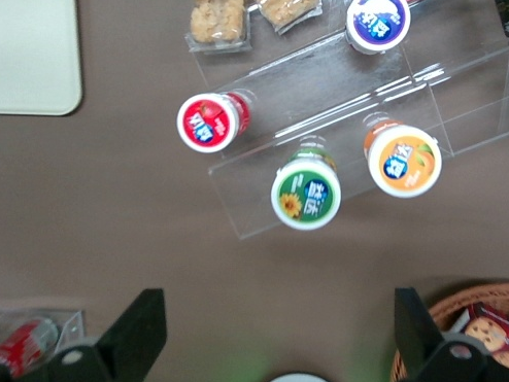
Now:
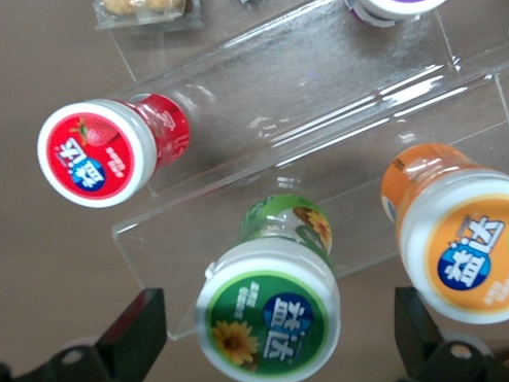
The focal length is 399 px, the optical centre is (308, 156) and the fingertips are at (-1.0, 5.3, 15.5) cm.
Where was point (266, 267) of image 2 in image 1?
[306, 167]
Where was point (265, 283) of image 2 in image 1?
[306, 174]
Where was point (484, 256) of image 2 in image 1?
[404, 163]
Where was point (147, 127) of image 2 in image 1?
[236, 108]
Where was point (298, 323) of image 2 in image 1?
[321, 195]
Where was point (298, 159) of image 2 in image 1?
[318, 129]
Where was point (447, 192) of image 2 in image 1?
[388, 133]
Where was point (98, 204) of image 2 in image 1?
[208, 150]
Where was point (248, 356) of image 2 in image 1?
[296, 212]
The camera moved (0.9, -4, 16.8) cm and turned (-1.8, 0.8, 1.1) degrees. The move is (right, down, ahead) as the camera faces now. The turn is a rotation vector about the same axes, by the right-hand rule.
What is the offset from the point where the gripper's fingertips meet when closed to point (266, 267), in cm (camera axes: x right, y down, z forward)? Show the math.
Match in image 1: (306, 167)
Lens distortion: small
Without the rotation = (306, 167) rotated by (1.8, -0.8, -1.1) degrees = (301, 155)
Disparity in y = 155 - 267 = -112 px
Pixels from centre = 155 - 156 = -1 px
Depth = (focal length × move down - pixels from centre × move ahead) / disparity = (399 × (-4) - (-1) × 16.8) / (-112) = (-1596 - (-16.8)) / (-112) = -1579.2 / (-112) = 14.1 cm
Right of the camera = (x - centre x) × depth / focal length = (266 - 308) × 14.1 / 399 = -1.5 cm
Down from the camera = (y - centre y) × depth / focal length = (267 - 156) × 14.1 / 399 = 3.9 cm
Offset = (right, down, depth) - fingertips = (-1.5, 3.9, 14.1) - (-1.0, 5.3, 15.5) = (-0.5, -1.4, -1.4) cm
Would closing now pinch that exact spot? maybe
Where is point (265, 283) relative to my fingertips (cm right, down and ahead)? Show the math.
Match in image 1: (306, 174)
Lens distortion: small
Without the rotation = (306, 174) rotated by (1.8, -0.8, -1.1) degrees = (301, 162)
Disparity in y = 162 - 283 = -121 px
Pixels from centre = 162 - 156 = 6 px
Depth = (focal length × move down - pixels from centre × move ahead) / disparity = (399 × (-4) - 6 × 16.8) / (-121) = (-1596 - 100.8) / (-121) = -1696.8 / (-121) = 14.0 cm
Right of the camera = (x - centre x) × depth / focal length = (265 - 308) × 14.0 / 399 = -1.5 cm
Down from the camera = (y - centre y) × depth / focal length = (283 - 156) × 14.0 / 399 = 4.5 cm
Offset = (right, down, depth) - fingertips = (-1.5, 4.5, 14.0) - (-1.0, 5.3, 15.5) = (-0.5, -0.8, -1.5) cm
Would closing now pinch that exact spot? maybe
